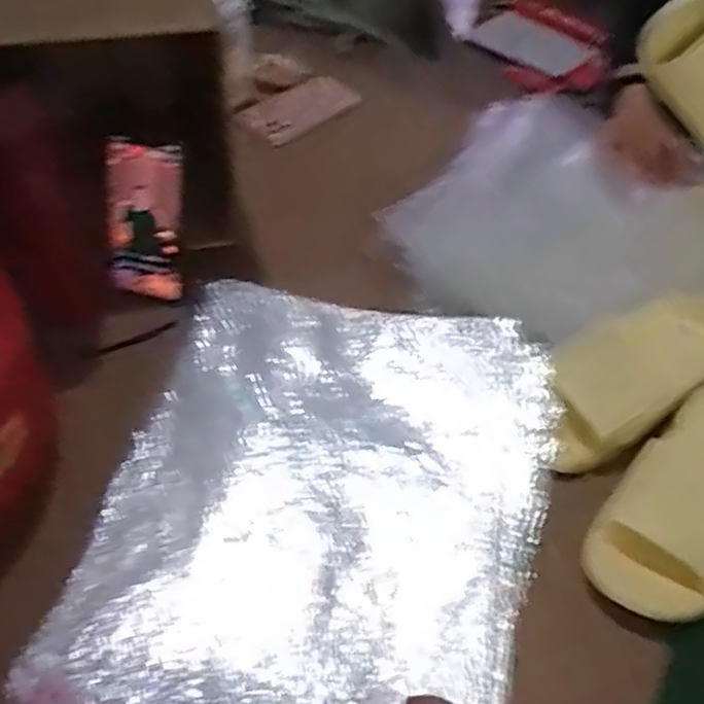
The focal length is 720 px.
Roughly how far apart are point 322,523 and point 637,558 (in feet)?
0.820

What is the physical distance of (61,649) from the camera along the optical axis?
1.620 feet

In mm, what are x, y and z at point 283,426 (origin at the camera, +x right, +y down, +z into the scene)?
(-60, 65, 630)

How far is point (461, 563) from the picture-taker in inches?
21.72

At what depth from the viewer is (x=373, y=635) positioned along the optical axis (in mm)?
520

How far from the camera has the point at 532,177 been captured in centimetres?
85.2

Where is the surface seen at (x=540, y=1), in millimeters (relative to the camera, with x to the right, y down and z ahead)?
(670, -1243, 2566)

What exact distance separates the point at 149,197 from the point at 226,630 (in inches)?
15.60

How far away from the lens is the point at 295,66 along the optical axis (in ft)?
3.232

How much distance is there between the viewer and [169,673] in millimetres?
493

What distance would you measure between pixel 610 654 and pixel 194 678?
0.993 feet

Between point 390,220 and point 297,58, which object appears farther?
point 297,58

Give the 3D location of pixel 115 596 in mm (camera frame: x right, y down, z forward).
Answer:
(-170, 176, 521)

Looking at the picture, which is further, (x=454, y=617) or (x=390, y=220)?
(x=390, y=220)

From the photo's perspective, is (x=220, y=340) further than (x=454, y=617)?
Yes

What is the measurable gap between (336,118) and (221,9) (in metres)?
0.189

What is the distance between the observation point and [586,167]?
86.9cm

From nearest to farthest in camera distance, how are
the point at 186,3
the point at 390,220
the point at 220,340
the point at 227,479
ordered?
the point at 227,479 → the point at 220,340 → the point at 390,220 → the point at 186,3

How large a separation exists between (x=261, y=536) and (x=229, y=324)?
8.20 inches

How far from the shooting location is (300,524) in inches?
22.54

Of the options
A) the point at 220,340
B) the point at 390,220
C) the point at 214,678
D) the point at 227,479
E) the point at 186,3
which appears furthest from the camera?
the point at 186,3

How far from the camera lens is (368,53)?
3.685 ft

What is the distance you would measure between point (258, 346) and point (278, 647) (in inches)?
10.69
